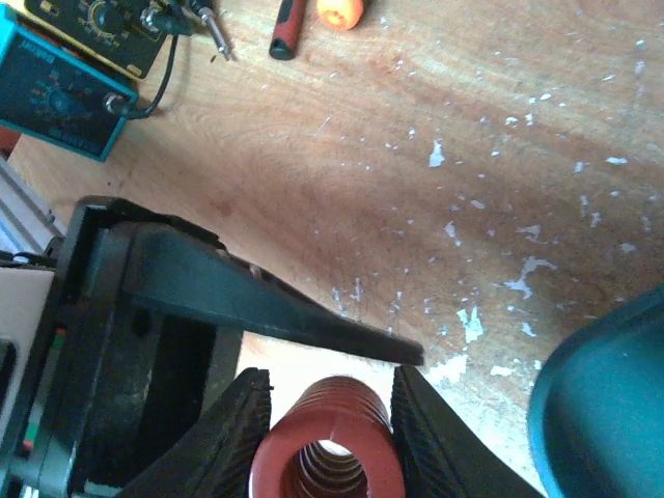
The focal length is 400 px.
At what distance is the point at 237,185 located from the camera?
1.100 feet

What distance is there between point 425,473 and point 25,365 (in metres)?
0.108

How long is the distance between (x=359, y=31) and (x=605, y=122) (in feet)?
0.607

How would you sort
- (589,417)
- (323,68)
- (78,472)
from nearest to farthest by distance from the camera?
1. (78,472)
2. (589,417)
3. (323,68)

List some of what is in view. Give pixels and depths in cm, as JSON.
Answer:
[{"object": "large spring", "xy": [332, 398], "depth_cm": 8.7}]

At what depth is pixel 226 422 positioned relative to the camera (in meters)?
0.066

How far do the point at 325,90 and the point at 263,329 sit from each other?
0.258 m

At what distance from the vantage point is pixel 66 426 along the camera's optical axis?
3.76 inches

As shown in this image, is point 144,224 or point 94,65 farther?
point 94,65

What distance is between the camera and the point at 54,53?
33.8 cm

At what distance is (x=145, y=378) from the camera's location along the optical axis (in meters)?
0.112

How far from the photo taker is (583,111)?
0.769ft

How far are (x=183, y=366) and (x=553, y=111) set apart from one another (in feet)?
0.807

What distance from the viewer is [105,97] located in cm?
38.4

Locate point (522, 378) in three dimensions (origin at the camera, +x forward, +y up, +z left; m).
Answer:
(0.223, -0.073, -0.108)

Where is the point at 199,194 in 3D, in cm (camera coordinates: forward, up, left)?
(35.1, 4.6, 11.3)

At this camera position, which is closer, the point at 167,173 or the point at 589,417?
the point at 589,417

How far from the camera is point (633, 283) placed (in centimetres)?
21.0
